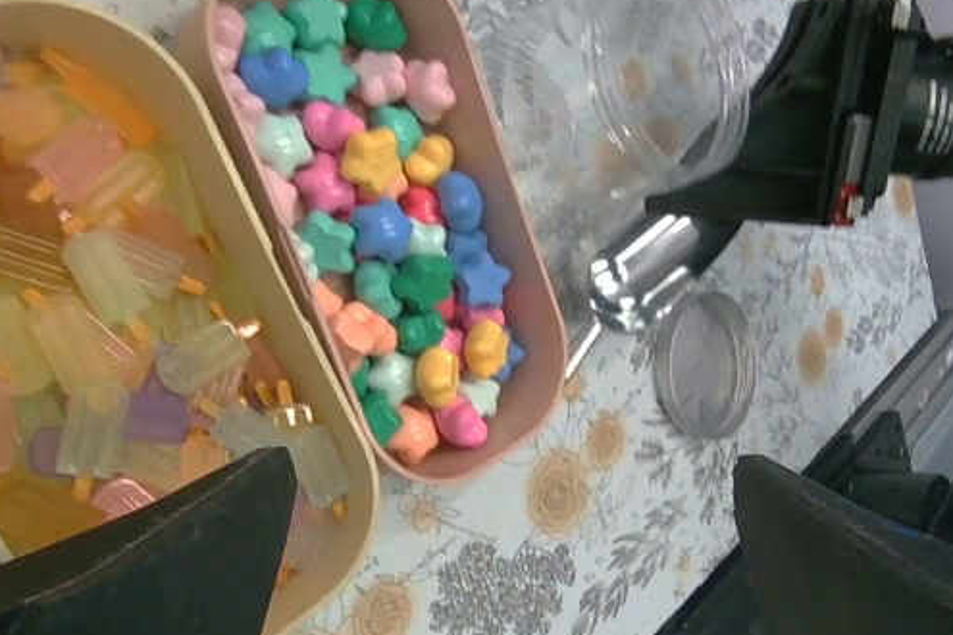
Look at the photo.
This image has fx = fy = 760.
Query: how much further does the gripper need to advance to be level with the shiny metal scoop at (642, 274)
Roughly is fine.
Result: approximately 0.19 meters
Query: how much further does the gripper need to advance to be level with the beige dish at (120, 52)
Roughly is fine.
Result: approximately 0.12 meters
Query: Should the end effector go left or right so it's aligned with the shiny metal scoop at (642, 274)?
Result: right
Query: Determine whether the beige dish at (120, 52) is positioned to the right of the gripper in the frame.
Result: no
